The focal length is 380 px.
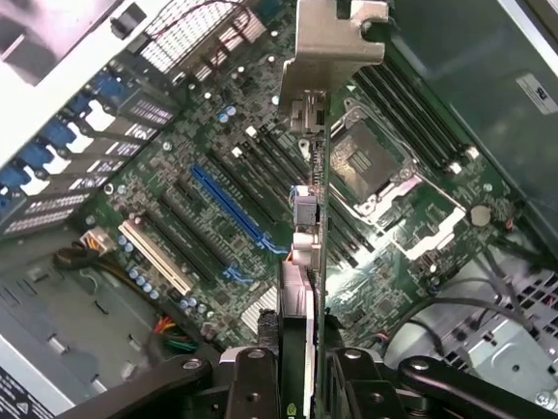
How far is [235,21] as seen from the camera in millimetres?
306

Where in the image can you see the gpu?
(305, 262)

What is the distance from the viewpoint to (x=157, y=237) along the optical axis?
1.161 feet

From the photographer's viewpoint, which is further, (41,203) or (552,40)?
(41,203)

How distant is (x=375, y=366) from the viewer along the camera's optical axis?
9.9 cm

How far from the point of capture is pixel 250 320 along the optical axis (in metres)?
0.356

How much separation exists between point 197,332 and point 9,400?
15.6 centimetres

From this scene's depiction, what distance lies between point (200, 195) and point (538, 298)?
328mm

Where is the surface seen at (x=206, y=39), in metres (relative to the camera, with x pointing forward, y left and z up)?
(0.301, 0.058, 0.136)

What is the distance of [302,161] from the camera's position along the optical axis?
34.8cm

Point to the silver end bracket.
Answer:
(334, 69)

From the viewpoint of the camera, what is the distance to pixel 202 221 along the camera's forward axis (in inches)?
13.90

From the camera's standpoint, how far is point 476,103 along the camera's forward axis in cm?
30.1

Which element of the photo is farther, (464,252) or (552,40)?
(464,252)

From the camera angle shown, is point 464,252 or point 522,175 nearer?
point 522,175

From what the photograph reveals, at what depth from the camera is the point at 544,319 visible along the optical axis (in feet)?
1.073

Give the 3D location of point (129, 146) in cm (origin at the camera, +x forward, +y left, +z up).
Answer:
(31.6, 12.5, 5.3)

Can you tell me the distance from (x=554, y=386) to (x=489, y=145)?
0.200 m

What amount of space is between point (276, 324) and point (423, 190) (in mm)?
261
